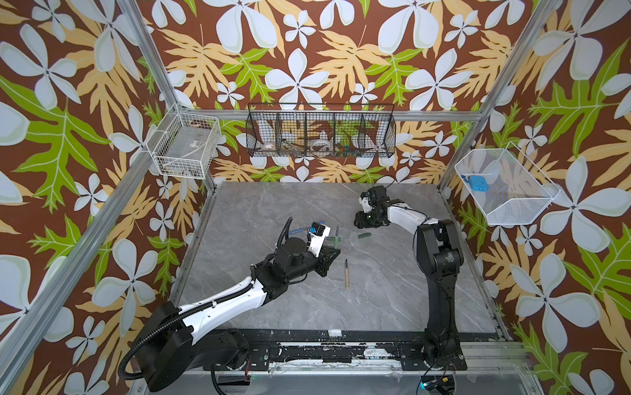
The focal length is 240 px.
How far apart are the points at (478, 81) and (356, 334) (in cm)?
99.9
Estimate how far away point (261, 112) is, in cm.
92.8
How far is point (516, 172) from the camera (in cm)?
79.9
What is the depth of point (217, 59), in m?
0.812
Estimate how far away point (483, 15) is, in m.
0.722
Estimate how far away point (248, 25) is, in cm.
73.5
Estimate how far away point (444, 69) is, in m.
0.834
